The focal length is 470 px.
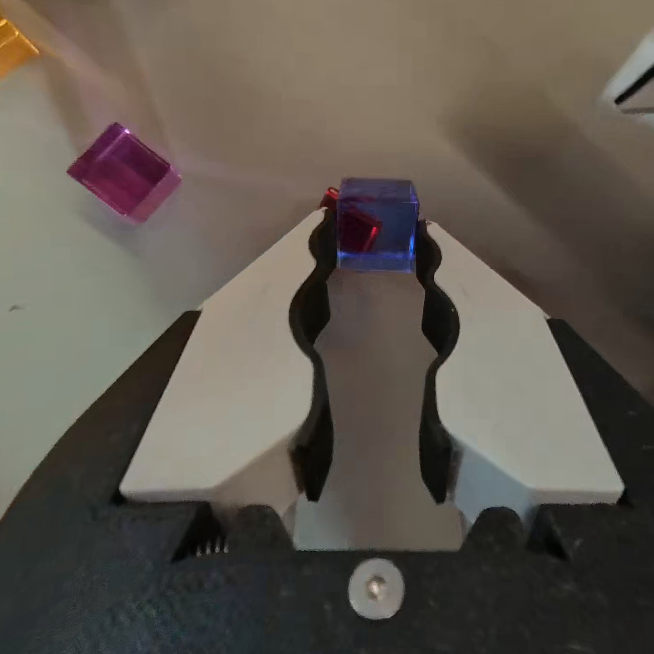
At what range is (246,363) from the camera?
0.087 m

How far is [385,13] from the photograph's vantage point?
0.194 m

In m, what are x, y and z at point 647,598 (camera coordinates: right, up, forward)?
(0.037, -0.030, 0.053)

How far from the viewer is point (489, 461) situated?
0.068 meters

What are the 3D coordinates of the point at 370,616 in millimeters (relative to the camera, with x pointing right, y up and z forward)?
(5, -30, 54)

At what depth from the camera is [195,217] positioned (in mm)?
196

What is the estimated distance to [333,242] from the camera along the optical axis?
11.9cm

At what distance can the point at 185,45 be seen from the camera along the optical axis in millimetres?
187

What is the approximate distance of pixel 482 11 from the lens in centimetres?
19.8

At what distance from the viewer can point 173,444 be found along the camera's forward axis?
0.076m

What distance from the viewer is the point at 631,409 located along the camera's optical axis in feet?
0.236
